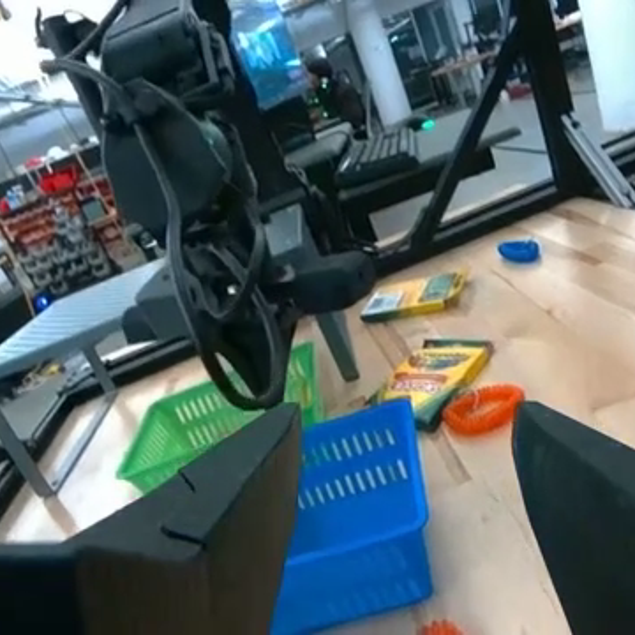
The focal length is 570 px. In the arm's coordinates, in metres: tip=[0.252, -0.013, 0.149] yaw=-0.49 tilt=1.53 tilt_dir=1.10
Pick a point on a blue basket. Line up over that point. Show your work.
Blue basket: pixel (357, 567)
Going straight down, the gripper lands: below the picture
Offset right in the picture ≈ -0.064 m
Offset up in the picture ≈ 0.107 m
Picture right, in the arm's axes = (cos(yaw), sin(yaw)) = (cos(-0.49), sin(-0.49)) = (0.882, -0.471)
Picture up, in the arm's axes = (-sin(yaw), cos(yaw)) = (0.471, 0.882)
Move = offset right × picture right + offset up × picture up = -0.064 × (0.882, -0.471) + 0.107 × (0.471, 0.882) = (-0.006, 0.125) m
Goal = tip + move = (0.252, -0.013) + (-0.006, 0.125) = (0.246, 0.112) m
Distance to move = √((-0.006)² + 0.125²) = 0.125 m
Lined up to begin with (within 0.02 m)? 0.125 ≥ 0.02, so no
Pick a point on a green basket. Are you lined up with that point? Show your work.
Green basket: pixel (191, 417)
Going straight down, the gripper lands: below the picture
Offset right in the picture ≈ -0.220 m
Offset up in the picture ≈ 0.329 m
Picture right, in the arm's axes = (cos(yaw), sin(yaw)) = (cos(-0.49), sin(-0.49)) = (0.882, -0.471)
Picture up, in the arm's axes = (-sin(yaw), cos(yaw)) = (0.471, 0.882)
Move = offset right × picture right + offset up × picture up = -0.220 × (0.882, -0.471) + 0.329 × (0.471, 0.882) = (-0.039, 0.394) m
Goal = tip + move = (0.252, -0.013) + (-0.039, 0.394) = (0.213, 0.381) m
Distance to move = √((-0.039)² + 0.394²) = 0.396 m
Lined up (within 0.02 m)? 0.396 ≥ 0.02, so no
